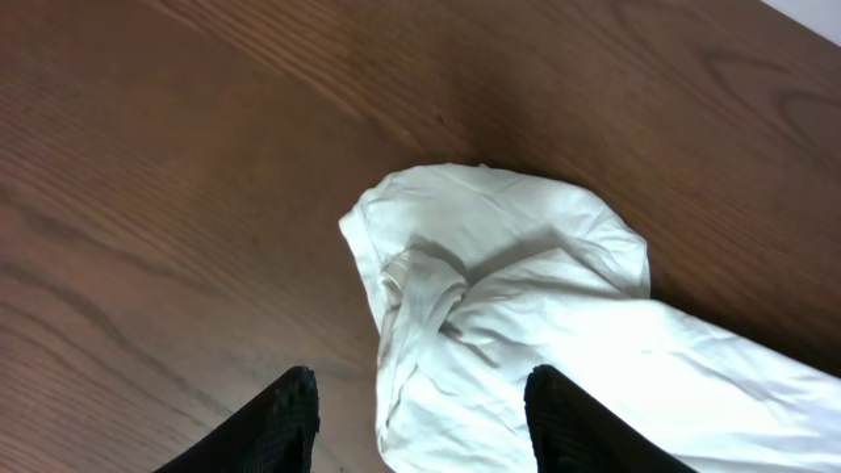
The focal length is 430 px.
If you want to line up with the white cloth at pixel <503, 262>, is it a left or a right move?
From what I can see, right.
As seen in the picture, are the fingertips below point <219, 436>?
No.
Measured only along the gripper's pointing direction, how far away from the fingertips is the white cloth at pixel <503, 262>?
229 millimetres from the fingertips.
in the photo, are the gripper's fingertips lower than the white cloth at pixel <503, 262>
Yes.
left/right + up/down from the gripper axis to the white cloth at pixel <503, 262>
Move 64 millimetres to the right and 97 millimetres down.
